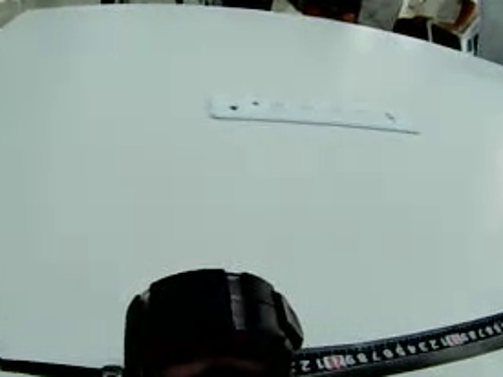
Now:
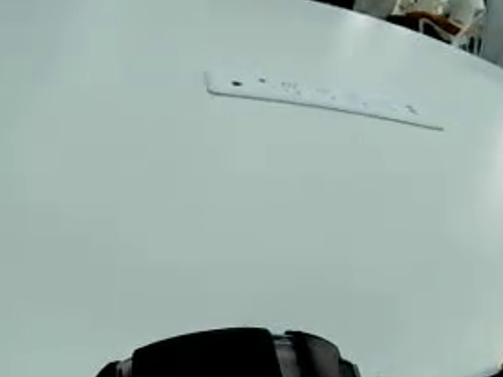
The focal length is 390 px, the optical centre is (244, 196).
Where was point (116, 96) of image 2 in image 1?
[137, 124]
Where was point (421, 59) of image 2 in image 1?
[414, 66]
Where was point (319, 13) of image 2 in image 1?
[321, 30]
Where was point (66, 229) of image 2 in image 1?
[106, 231]
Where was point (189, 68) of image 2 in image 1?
[197, 96]
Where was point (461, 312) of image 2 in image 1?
[422, 287]
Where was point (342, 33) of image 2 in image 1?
[345, 49]
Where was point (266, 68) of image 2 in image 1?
[267, 90]
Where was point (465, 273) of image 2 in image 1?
[429, 256]
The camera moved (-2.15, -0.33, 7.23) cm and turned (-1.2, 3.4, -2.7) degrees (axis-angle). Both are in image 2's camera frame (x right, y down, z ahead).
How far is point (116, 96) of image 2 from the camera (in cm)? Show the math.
In image 1: (137, 124)
Lens distortion: too large to triangulate
Depth by eye: about 32.5 cm
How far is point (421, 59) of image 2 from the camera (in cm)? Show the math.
In image 1: (414, 66)
Lens distortion: too large to triangulate
Depth by eye: about 68.9 cm
